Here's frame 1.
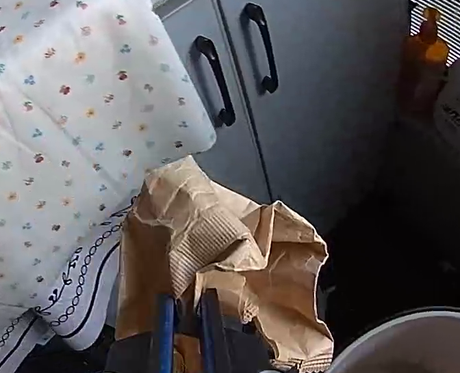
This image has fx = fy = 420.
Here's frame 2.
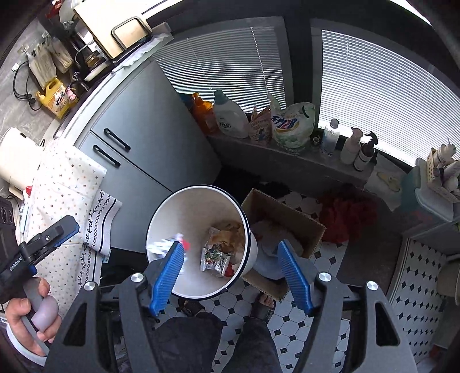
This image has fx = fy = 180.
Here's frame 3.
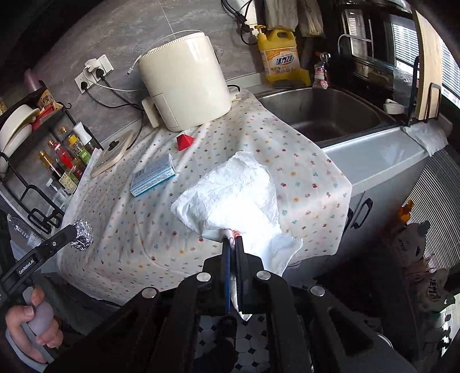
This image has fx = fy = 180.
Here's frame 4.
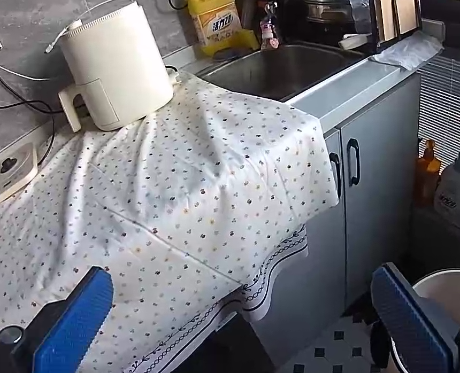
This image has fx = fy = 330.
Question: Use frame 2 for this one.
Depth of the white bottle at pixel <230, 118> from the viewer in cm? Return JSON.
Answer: {"result_cm": 70.6}

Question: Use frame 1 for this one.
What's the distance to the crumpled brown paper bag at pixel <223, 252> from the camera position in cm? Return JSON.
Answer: {"result_cm": 11.9}

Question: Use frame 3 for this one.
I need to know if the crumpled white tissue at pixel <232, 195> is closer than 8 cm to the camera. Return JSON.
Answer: {"result": false}

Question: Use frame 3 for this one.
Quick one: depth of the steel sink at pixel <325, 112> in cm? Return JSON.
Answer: {"result_cm": 50.6}

